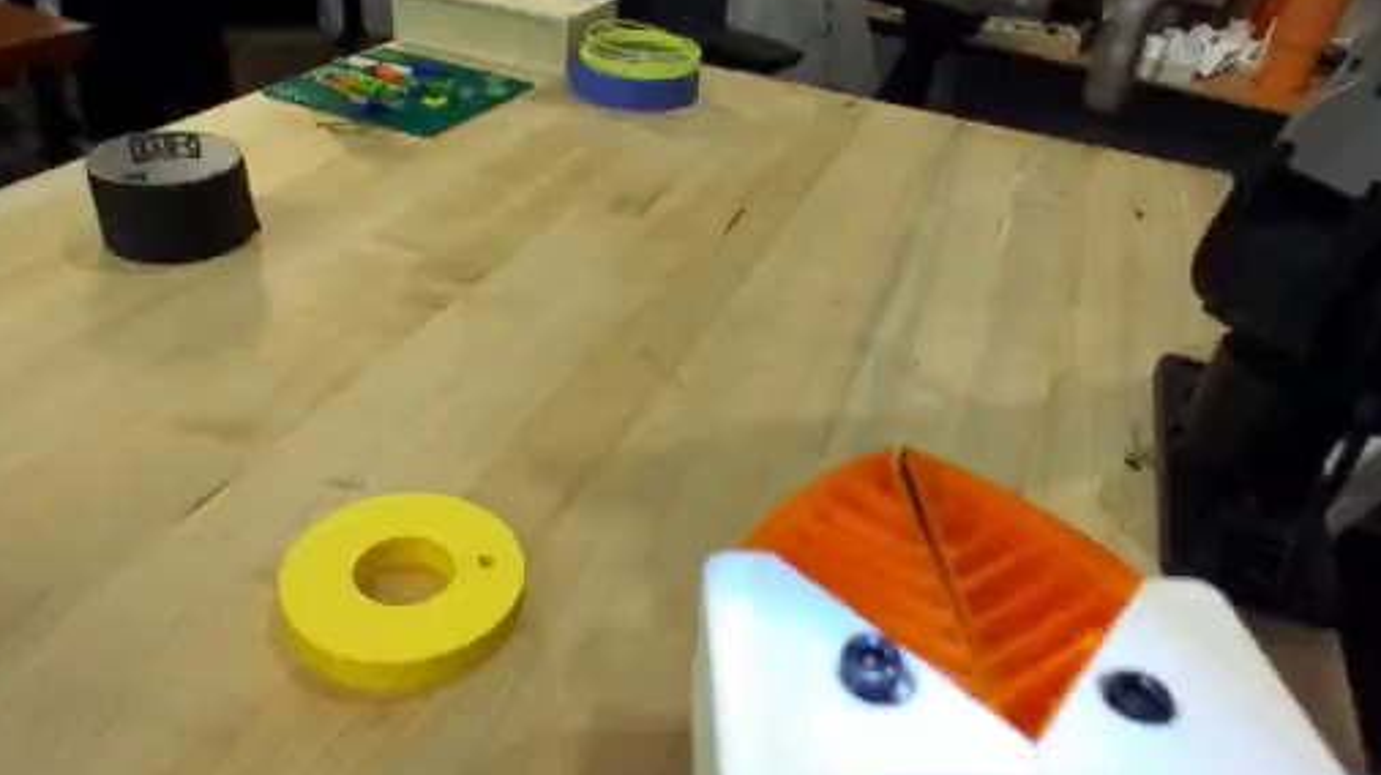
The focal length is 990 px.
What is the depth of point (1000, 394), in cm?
53.5
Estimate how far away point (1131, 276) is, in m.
0.669
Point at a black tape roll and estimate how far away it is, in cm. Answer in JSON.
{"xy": [170, 189], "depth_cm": 54.6}
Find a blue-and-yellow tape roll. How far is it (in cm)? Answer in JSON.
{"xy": [631, 64], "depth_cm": 86.1}
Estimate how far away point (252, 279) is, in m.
0.561
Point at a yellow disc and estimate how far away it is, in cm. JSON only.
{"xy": [383, 648], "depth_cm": 33.7}
